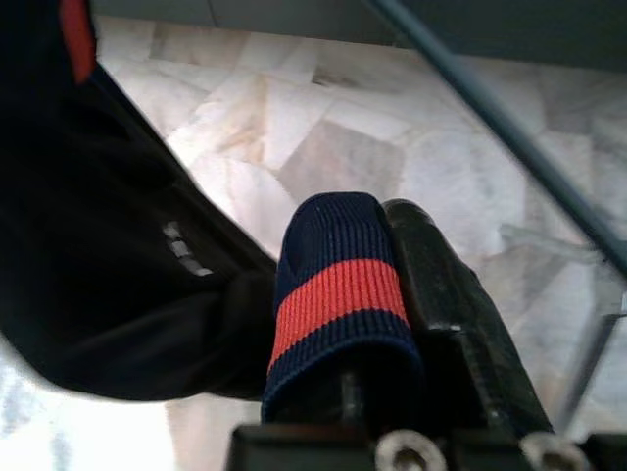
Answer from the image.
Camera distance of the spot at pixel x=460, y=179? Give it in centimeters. Approx. 84.9 centimetres.
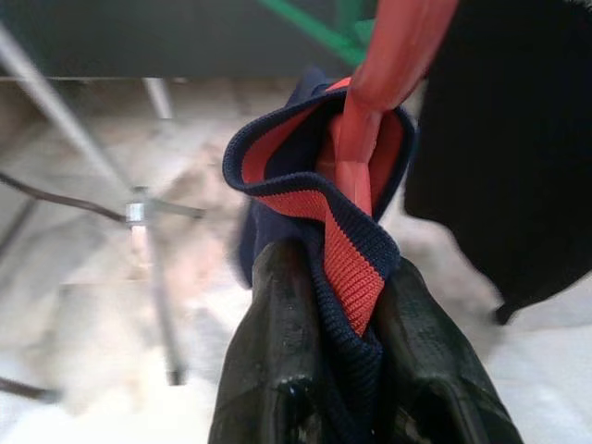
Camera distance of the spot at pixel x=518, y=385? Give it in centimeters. Approx. 77.1 centimetres.
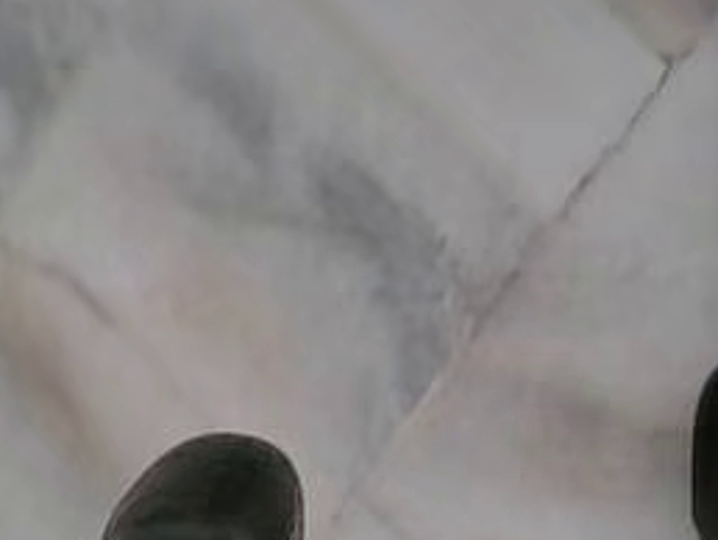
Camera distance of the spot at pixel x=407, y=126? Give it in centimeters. Approx. 65.2 centimetres.
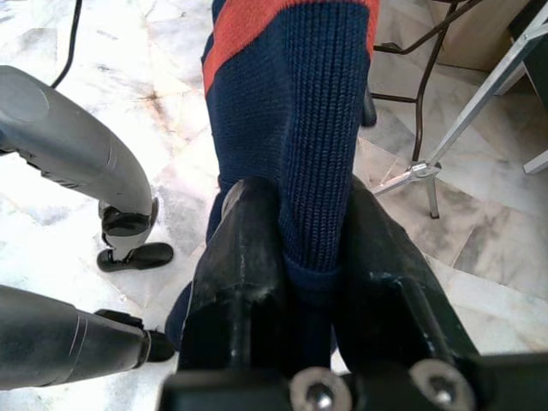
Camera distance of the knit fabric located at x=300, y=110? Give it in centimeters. Approx. 6.1 centimetres.
